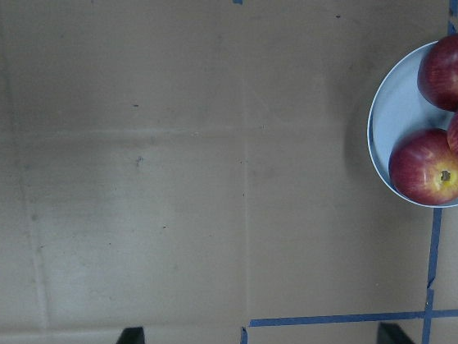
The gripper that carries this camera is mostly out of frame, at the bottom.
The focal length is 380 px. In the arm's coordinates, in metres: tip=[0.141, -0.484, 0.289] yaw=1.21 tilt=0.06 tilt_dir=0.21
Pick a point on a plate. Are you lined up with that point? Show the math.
Plate: at (401, 111)
Going straight down, the gripper lands at: (233, 211)
Offset right in the picture ~ 0.190 m
Offset up in the picture ~ 0.113 m
Picture right, in the arm's axes = (cos(yaw), sin(yaw)) = (cos(1.21), sin(1.21)) = (0.353, 0.936)
Picture up, in the arm's axes = (-sin(yaw), cos(yaw)) = (-0.936, 0.353)
Move = offset right * picture right + offset up * picture up = 0.190 * (0.353, 0.936) + 0.113 * (-0.936, 0.353) = (-0.039, 0.218) m
New position = tip + move = (0.141, -0.484) + (-0.039, 0.218) = (0.102, -0.266) m
Distance to move = sqrt((-0.039)**2 + 0.218**2) = 0.221 m
Lined up (within 0.02 m)? 0.221 >= 0.02, so no
